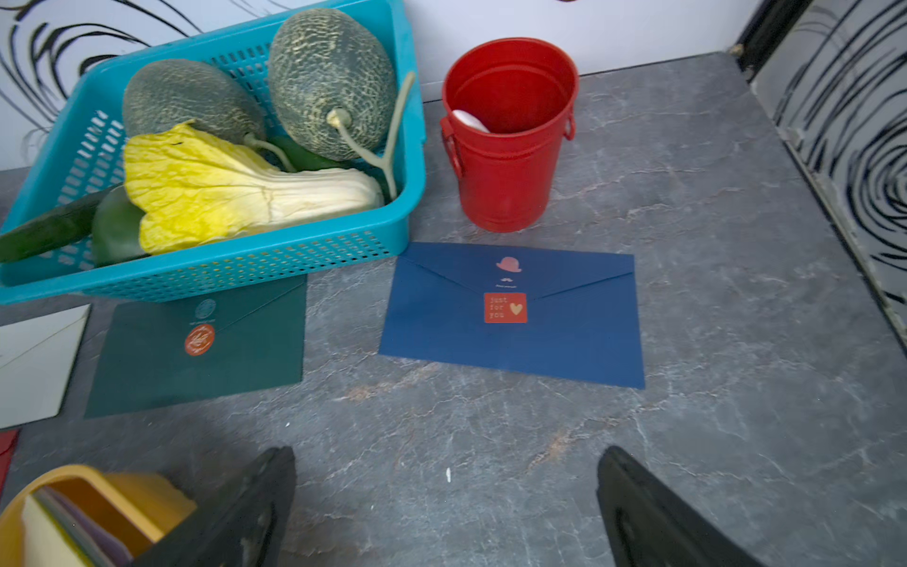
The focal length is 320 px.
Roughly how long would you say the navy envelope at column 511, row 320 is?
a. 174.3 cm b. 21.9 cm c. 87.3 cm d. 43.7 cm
b
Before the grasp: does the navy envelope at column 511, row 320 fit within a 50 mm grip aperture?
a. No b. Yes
a
